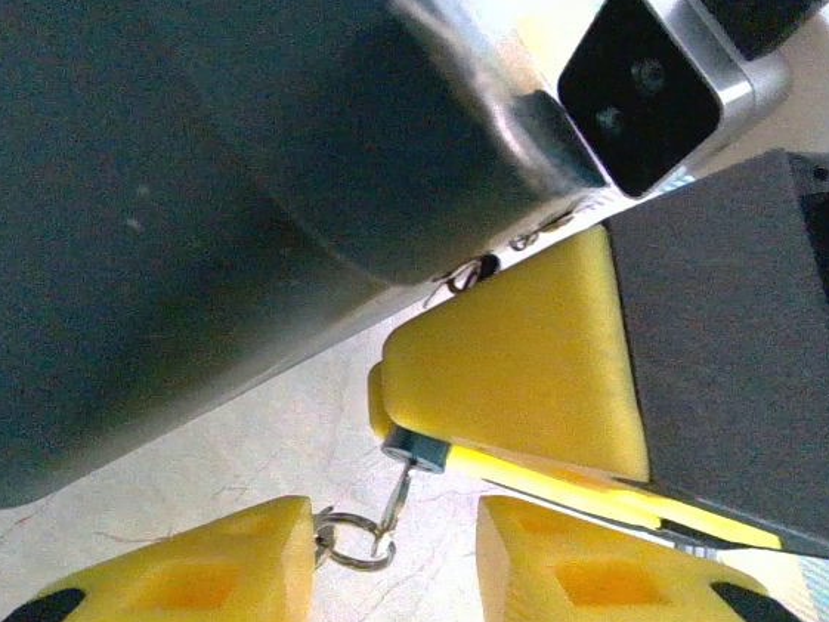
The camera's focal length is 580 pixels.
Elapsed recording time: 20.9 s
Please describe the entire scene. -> Two yellow gripper fingers extend from the bottom edge over a light surface with thin veins, and a metal ring is visible between them. A large, dark, smooth object fills the upper left, while a yellow tapered piece joined to a dark grey body lies on the right. A silver and black device with rounded corners appears near the top right.
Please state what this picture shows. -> The picture shows a close view from a gripper with yellow fingers above a pale, veined surface, with a large dark rounded object, a yellow and dark grey object, and a metal ring nearby.
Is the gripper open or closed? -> It is open.
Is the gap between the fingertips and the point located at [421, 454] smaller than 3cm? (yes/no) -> Yes
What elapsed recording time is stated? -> The stated elapsed recording time is 20.9 seconds.
